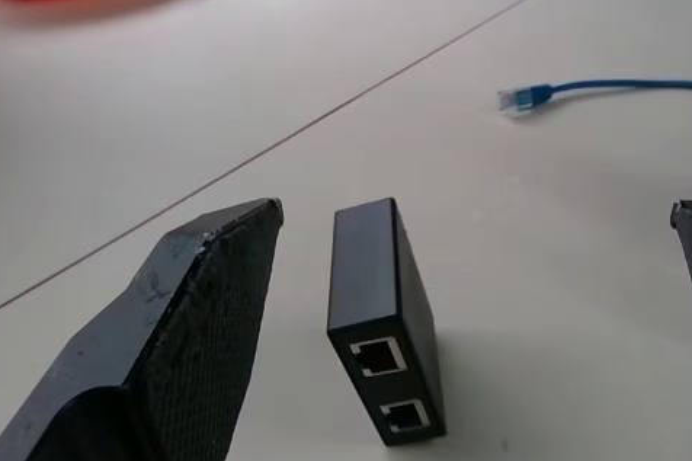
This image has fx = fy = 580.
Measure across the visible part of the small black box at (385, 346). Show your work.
Actual span: about 7.2 cm
Edge pixels: (350, 206), (409, 442)
Span in the image = sqrt((409 - 350)^2 + (442 - 206)^2) = 243 px
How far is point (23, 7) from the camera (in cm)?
41.4
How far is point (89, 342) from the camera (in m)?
0.062
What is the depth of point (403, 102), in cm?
34.8
